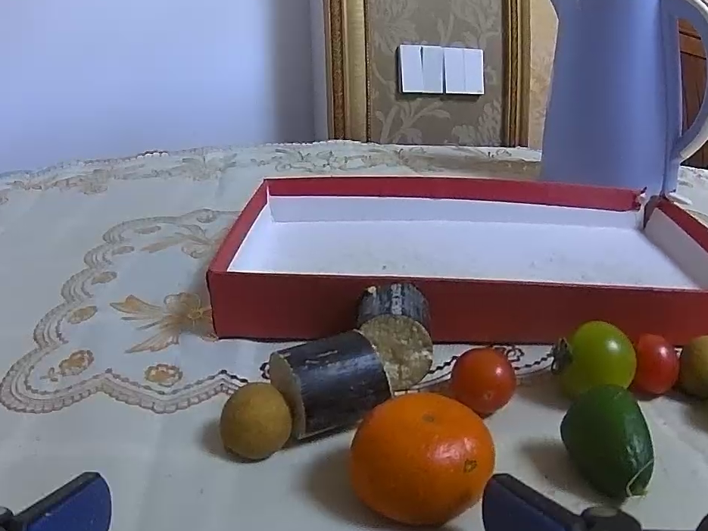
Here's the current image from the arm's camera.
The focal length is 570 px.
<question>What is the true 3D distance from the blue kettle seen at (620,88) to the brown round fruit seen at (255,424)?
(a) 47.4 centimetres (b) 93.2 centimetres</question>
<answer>a</answer>
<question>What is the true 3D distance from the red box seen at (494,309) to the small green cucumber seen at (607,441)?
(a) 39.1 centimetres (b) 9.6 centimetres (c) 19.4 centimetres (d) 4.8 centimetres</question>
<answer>b</answer>
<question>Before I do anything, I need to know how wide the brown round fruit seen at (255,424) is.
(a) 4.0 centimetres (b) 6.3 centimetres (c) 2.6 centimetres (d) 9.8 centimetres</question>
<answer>c</answer>
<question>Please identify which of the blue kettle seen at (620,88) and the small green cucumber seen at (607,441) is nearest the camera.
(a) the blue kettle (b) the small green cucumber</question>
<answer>b</answer>
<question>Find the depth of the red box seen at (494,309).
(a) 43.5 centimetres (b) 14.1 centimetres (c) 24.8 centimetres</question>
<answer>c</answer>
